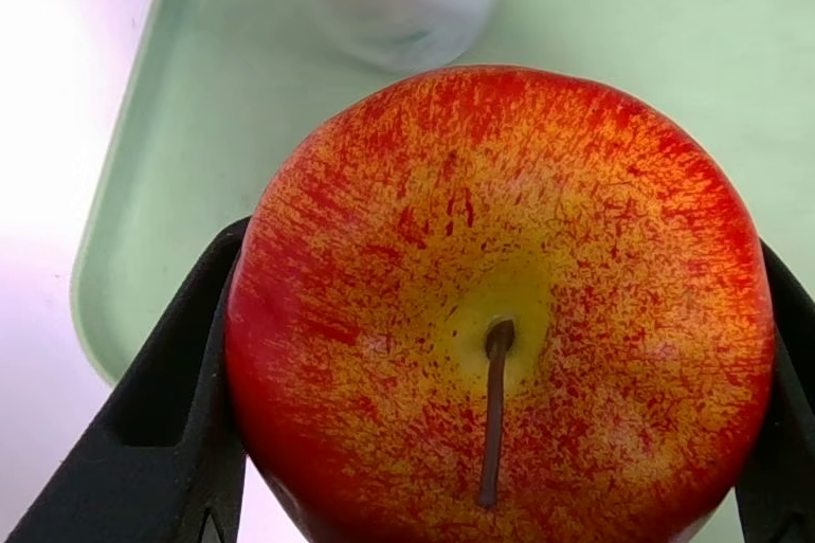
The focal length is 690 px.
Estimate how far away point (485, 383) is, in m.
0.083
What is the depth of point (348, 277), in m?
0.084
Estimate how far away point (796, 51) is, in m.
0.187
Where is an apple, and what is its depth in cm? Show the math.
Position in the image: (501, 336)
Endpoints: (224, 344), (774, 344)
Span in the image = 774 − 224 = 550 px
Actual span ≈ 7.1 cm
Depth = focal length × actual span ÷ span in the image = 690 × 7.1 ÷ 550 = 8.9 cm
